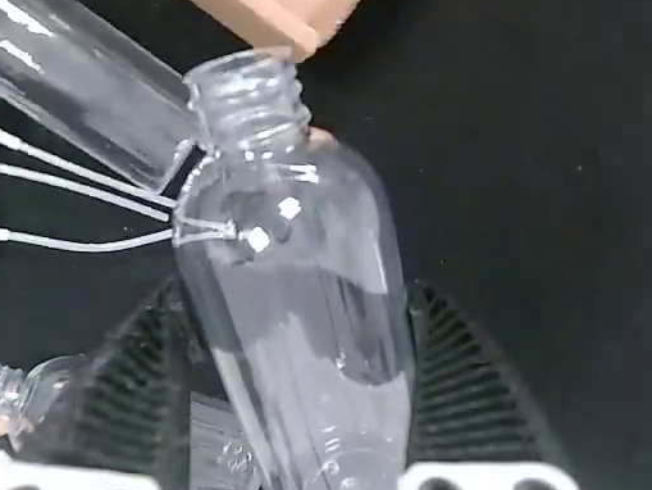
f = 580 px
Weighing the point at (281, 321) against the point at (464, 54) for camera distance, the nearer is the point at (281, 321).
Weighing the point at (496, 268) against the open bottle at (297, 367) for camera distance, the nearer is the open bottle at (297, 367).
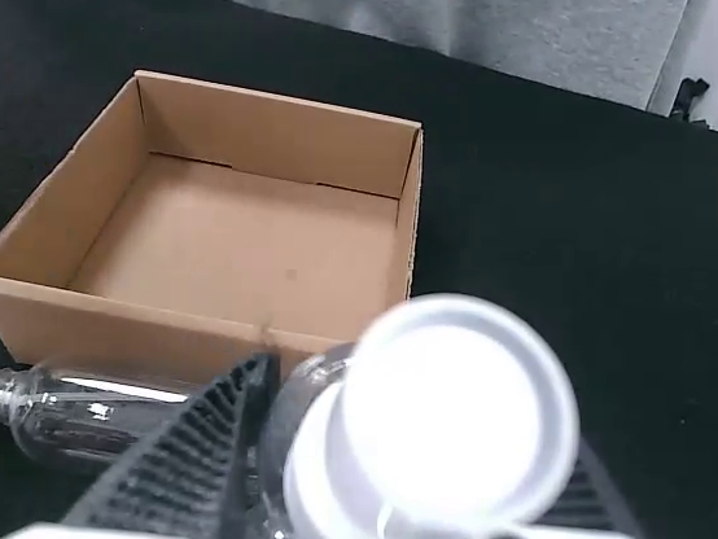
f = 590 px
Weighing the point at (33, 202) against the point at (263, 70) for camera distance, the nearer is the point at (33, 202).
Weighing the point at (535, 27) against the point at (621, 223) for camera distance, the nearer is the point at (621, 223).
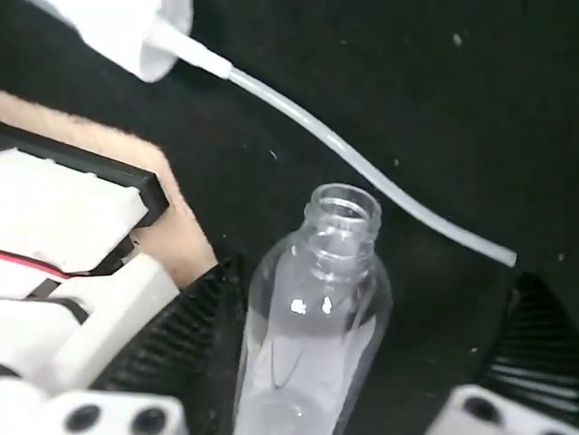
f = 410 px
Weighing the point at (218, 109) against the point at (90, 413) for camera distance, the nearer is the point at (90, 413).
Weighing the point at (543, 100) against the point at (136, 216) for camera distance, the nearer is the point at (543, 100).
